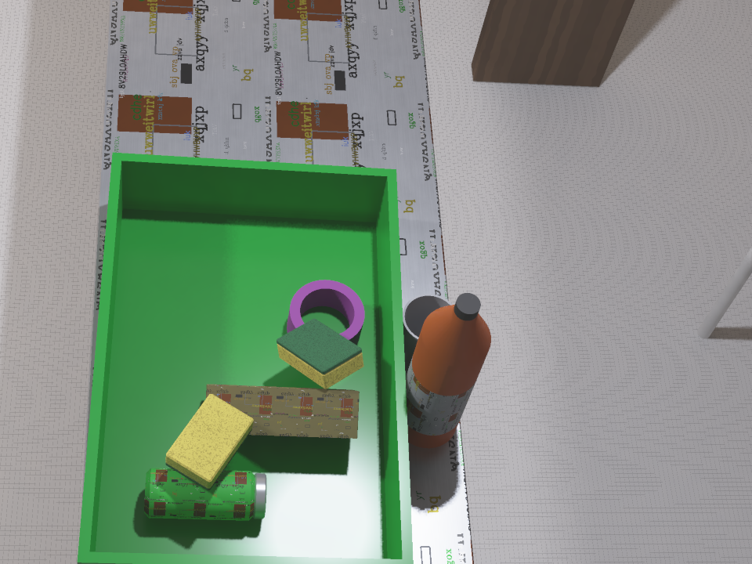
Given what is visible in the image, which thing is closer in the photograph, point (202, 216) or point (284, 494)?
point (284, 494)

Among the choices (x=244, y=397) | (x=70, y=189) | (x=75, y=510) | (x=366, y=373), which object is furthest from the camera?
(x=70, y=189)

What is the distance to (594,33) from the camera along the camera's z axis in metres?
3.205

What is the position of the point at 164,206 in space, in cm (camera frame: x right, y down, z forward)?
(-30.8, -11.0, 209.6)

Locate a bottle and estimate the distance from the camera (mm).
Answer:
(445, 370), 1781 mm

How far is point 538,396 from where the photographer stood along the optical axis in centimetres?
290.8

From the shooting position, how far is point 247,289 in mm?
2054

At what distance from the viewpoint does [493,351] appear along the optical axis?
2950 mm

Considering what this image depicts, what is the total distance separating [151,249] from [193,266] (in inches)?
2.58

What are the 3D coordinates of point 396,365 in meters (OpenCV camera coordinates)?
(0.027, 0.109, 1.887)

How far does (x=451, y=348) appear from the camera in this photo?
5.763 ft

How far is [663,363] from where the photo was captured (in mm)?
2992

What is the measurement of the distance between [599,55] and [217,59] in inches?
49.70

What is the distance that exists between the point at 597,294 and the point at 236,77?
111.2 cm

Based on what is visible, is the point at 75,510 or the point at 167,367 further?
the point at 75,510

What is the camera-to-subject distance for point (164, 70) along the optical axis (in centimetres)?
224.8

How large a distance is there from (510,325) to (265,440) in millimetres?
1146

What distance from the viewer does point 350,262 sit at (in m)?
2.103
